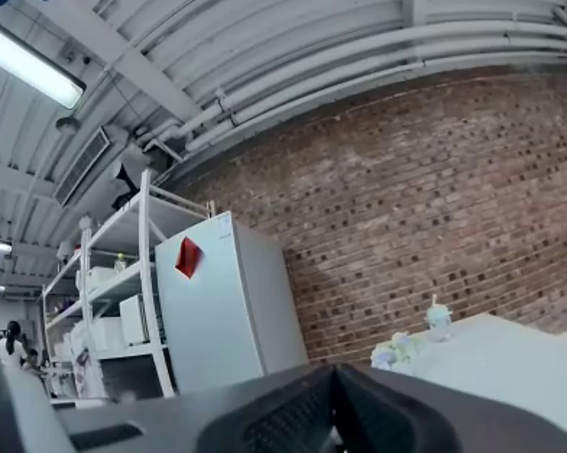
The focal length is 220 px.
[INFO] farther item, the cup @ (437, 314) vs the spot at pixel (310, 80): the spot at pixel (310, 80)
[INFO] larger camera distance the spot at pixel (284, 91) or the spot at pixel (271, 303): the spot at pixel (284, 91)
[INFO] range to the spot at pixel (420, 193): 122 centimetres
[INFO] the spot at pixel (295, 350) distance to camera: 110 centimetres
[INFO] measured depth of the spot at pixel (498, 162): 102 centimetres
